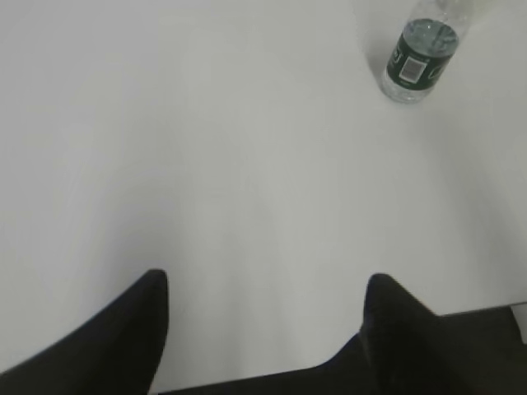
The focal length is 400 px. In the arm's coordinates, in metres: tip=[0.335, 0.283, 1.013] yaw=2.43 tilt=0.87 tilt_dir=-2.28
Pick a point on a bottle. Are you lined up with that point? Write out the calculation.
Bottle: pixel (420, 53)
Where the gripper would land if lowered vertically: (265, 366)
Error right in the picture ≈ 0.156 m
Error up in the picture ≈ 0.289 m
Picture right, in the arm's axes = (cos(yaw), sin(yaw)) = (cos(2.43), sin(2.43)) = (-0.757, 0.653)
Picture up, in the arm's axes = (-sin(yaw), cos(yaw)) = (-0.653, -0.757)
Move = error right · picture right + error up · picture up = 0.156 · (-0.757, 0.653) + 0.289 · (-0.653, -0.757) = (-0.307, -0.117) m
Goal = tip + move = (0.335, 0.283) + (-0.307, -0.117) = (0.028, 0.166) m
Length of the move = √((-0.307)² + (-0.117)²) = 0.329 m
Lined up (within 0.02 m)? 0.329 ≥ 0.02, so no
